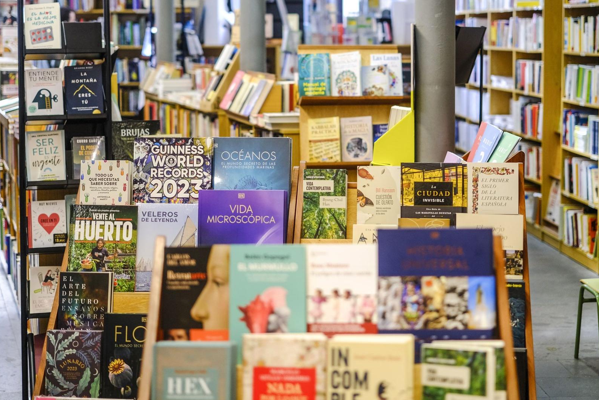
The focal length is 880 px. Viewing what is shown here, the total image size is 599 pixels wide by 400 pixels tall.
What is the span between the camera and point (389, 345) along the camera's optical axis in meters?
1.91

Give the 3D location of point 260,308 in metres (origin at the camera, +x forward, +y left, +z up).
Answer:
(2.05, 0.09, -0.25)

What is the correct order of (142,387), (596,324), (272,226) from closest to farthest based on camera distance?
(142,387) < (272,226) < (596,324)

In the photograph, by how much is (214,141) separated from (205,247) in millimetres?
1348

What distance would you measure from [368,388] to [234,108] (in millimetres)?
6087

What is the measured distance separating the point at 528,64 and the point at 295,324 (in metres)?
6.82

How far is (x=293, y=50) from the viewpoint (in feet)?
38.7

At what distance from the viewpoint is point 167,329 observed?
2.11 m

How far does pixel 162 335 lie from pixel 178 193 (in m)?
1.37

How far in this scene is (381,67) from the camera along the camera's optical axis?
5.79 metres

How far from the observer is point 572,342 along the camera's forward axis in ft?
18.1

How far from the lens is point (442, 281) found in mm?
2068

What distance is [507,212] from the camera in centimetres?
309

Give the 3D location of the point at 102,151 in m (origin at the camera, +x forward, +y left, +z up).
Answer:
(4.63, 1.03, 0.25)

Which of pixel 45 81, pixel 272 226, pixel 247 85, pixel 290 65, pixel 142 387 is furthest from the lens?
pixel 290 65

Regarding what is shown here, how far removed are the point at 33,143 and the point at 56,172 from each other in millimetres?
184

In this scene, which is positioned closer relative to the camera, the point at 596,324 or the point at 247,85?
the point at 596,324

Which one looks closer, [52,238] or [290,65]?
[52,238]

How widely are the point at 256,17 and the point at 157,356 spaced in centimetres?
665

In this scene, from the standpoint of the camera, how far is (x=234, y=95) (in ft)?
26.2

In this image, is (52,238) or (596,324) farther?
(596,324)

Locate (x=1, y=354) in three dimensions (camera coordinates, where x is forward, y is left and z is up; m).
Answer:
(5.52, 1.84, -0.95)

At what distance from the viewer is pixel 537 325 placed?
19.3 ft
